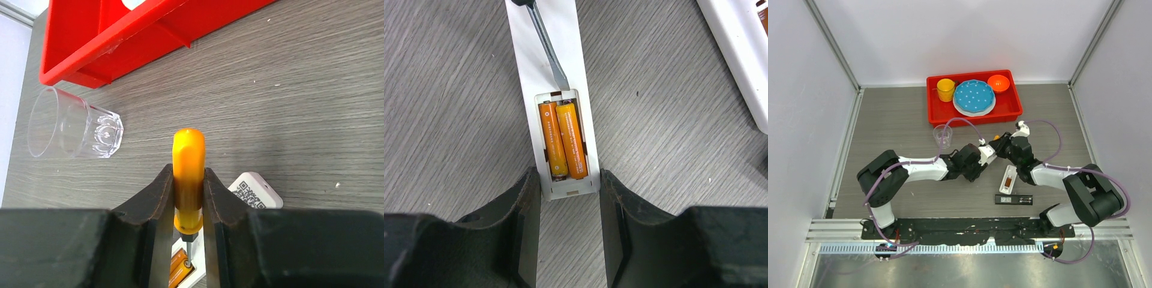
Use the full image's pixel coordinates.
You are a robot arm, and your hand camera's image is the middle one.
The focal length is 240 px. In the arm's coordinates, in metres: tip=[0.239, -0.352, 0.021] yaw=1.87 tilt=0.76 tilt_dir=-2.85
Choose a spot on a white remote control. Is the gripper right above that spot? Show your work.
White remote control: pixel (557, 37)
Going straight down, the gripper lands at: (571, 173)
Offset right in the picture ≈ -0.006 m
Offset up in the picture ≈ 0.077 m
Picture right, in the arm's axes = (cos(yaw), sin(yaw)) = (cos(1.87), sin(1.87)) = (-0.295, 0.956)
Picture up, in the arm's axes = (-sin(yaw), cos(yaw)) = (-0.956, -0.295)
Move = offset right * picture right + offset up * picture up = -0.006 * (-0.295, 0.956) + 0.077 * (-0.956, -0.295) = (-0.072, -0.028) m
Target = tip + move = (0.239, -0.352) + (-0.072, -0.028) = (0.167, -0.380) m
Length of the move = sqrt((-0.072)^2 + (-0.028)^2) = 0.077 m
Lined up (within 0.02 m)? 0.077 >= 0.02, so no
